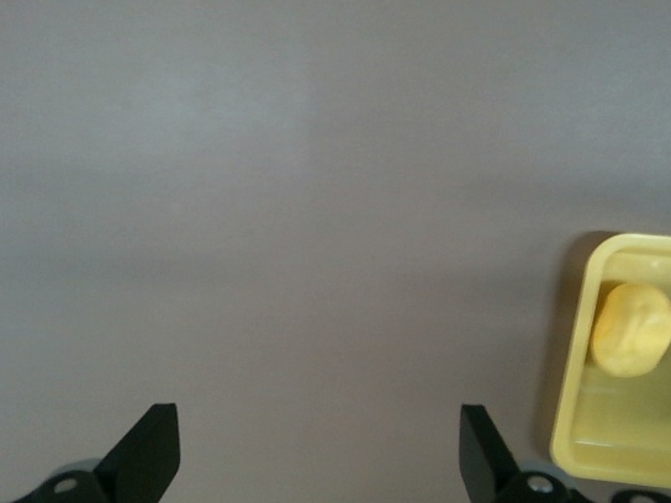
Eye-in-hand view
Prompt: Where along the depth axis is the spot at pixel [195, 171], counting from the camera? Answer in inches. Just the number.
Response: 19.8

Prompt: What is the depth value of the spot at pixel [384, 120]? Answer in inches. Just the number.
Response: 18.3

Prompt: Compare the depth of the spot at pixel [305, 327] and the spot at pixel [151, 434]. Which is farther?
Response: spot at pixel [305, 327]

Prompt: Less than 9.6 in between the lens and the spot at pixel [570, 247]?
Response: No.

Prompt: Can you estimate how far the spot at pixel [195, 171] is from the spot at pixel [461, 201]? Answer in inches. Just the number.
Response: 10.8

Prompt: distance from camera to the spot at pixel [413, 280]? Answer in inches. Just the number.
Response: 19.5

